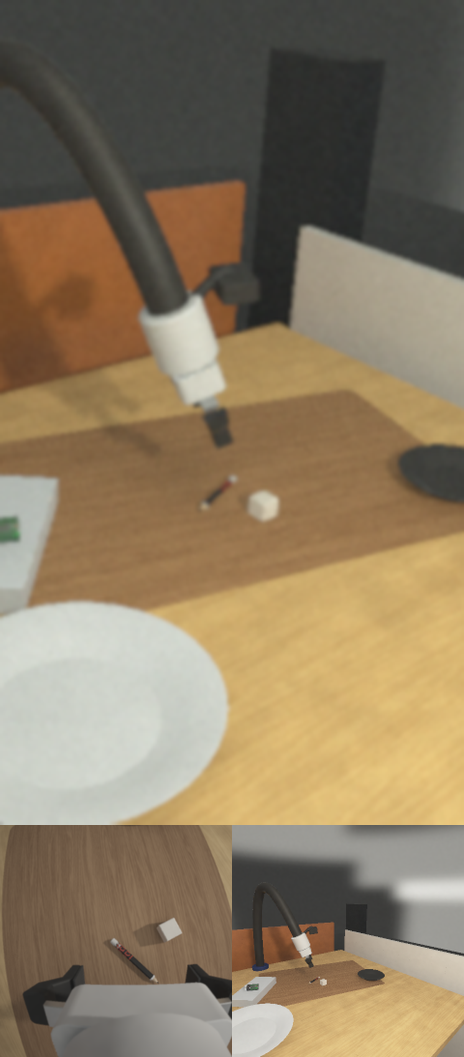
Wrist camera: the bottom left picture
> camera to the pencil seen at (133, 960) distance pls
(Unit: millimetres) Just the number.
240
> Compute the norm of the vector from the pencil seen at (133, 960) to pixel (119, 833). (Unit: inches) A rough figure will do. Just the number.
8
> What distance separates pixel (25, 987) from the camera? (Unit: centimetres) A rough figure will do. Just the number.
26
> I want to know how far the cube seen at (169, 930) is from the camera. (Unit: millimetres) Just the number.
225
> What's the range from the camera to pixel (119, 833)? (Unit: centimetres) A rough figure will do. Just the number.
27
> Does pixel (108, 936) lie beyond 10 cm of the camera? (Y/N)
Y.
